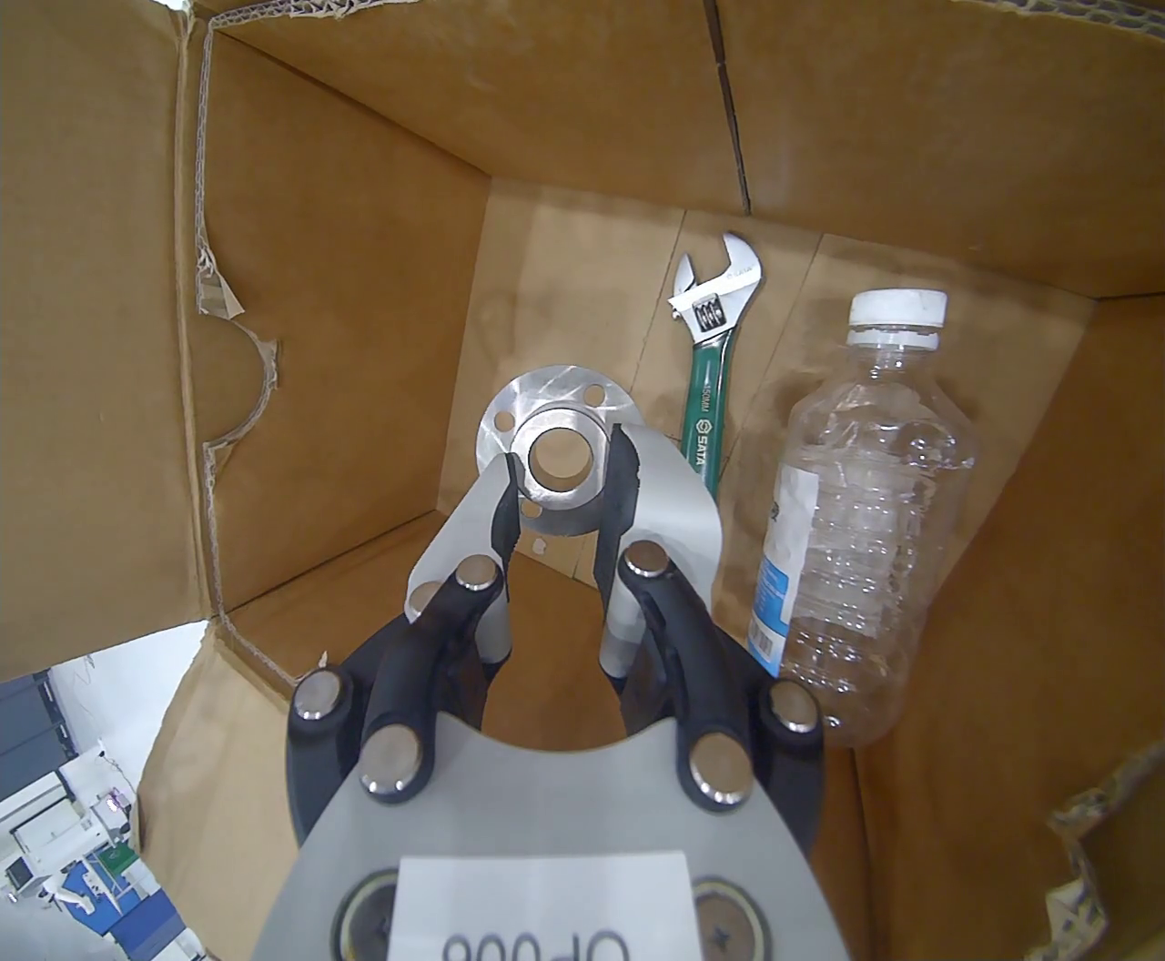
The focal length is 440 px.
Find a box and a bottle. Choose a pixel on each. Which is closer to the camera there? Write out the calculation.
Box: pixel (434, 201), depth ~ 21.8 cm
Bottle: pixel (879, 451), depth ~ 15.2 cm
Depths: 15.2 < 21.8
Answer: bottle
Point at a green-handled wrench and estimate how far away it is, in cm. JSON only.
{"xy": [714, 305], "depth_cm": 20.4}
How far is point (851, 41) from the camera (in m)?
0.070
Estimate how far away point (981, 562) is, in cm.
17.3
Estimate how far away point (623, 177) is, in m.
0.183
